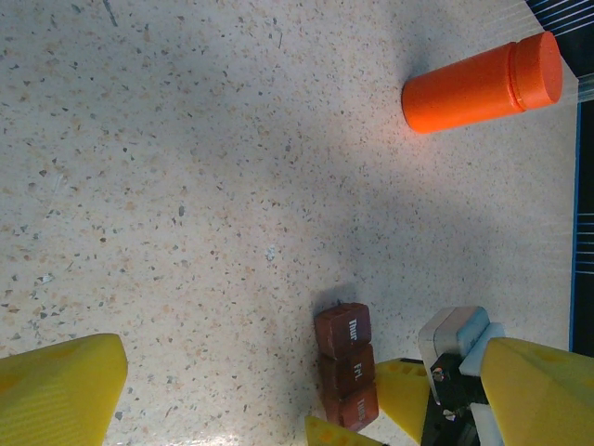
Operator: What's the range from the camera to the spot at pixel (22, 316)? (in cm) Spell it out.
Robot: fifteen centimetres
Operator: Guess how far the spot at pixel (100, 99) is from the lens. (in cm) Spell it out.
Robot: seventeen centimetres
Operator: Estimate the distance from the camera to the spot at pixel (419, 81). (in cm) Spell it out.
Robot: thirty-one centimetres
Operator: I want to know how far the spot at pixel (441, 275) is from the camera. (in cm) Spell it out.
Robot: thirty-six centimetres
